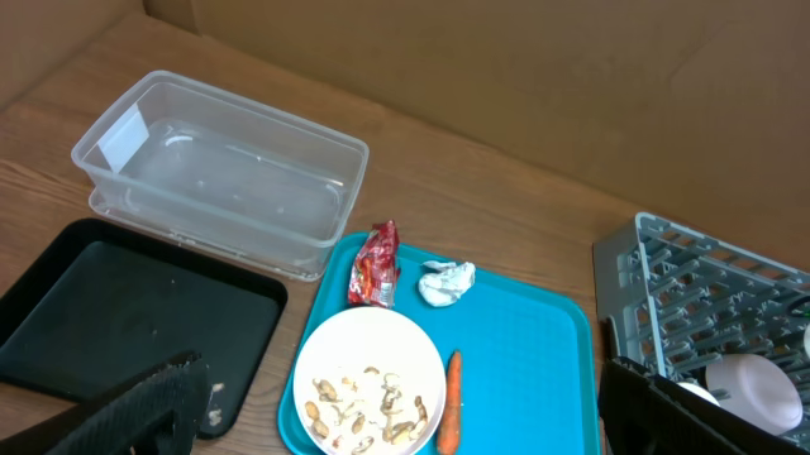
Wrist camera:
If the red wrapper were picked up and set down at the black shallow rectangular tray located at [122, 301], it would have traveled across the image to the left.
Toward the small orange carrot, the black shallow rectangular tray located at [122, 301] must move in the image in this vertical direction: down.
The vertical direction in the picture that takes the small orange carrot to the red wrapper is up.
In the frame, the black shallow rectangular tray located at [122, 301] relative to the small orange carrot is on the left.
